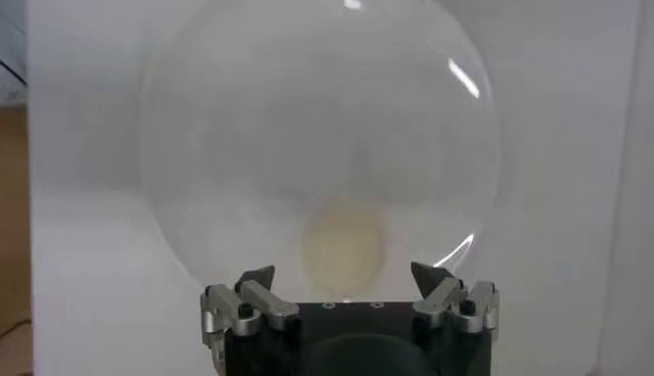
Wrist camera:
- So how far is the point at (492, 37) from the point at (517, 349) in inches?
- 13.5 inches
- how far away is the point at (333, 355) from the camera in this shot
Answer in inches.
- 5.0 inches
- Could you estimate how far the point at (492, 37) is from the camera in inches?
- 13.1 inches
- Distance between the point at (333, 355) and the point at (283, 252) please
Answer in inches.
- 7.0 inches
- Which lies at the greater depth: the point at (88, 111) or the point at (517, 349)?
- The point at (517, 349)
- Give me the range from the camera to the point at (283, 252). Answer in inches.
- 11.8 inches
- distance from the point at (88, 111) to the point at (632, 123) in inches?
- 21.6 inches
